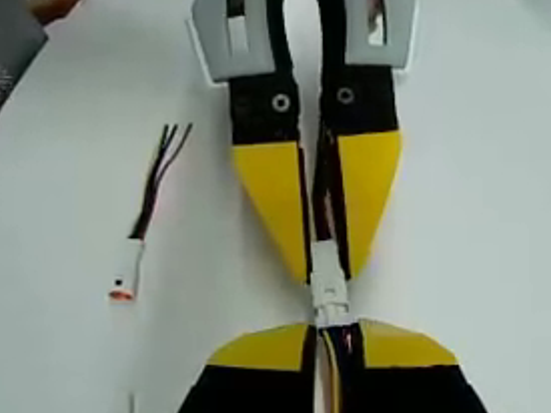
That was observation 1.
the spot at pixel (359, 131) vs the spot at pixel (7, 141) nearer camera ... the spot at pixel (359, 131)
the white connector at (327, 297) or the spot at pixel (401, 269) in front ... the white connector at (327, 297)
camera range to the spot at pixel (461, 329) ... 14.8 centimeters
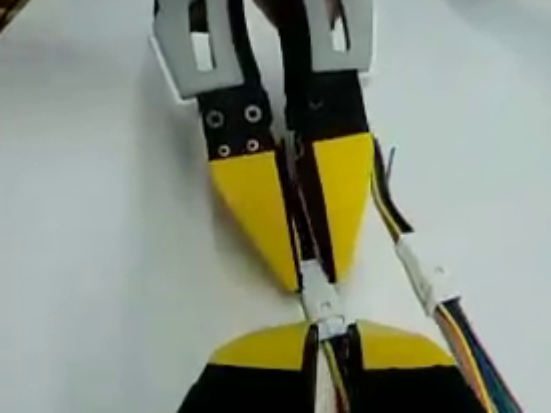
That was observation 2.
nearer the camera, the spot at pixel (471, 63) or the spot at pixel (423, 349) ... the spot at pixel (423, 349)
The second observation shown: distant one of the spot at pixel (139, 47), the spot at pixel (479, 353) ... the spot at pixel (139, 47)
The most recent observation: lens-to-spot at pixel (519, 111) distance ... 24.0 centimeters
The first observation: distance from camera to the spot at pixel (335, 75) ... 13.1 centimeters
